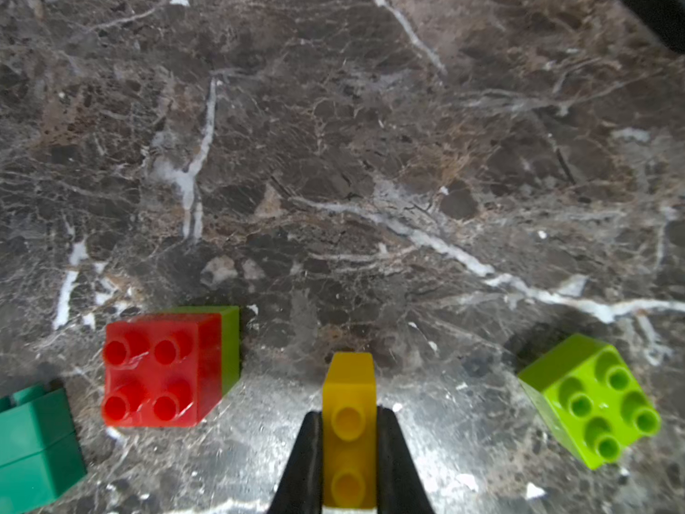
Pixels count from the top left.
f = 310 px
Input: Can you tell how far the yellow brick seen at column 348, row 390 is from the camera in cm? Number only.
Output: 8.0
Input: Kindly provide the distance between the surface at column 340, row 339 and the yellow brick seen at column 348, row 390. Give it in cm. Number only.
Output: 5.9
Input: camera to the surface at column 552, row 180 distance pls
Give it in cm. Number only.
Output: 13.7
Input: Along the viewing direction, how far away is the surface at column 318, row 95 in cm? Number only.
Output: 14.2
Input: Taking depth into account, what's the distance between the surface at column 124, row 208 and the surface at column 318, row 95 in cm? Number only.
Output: 10.2
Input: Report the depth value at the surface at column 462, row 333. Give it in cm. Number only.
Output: 13.8
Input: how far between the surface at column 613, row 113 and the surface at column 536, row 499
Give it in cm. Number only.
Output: 16.2
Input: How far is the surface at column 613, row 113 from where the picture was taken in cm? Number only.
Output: 13.7
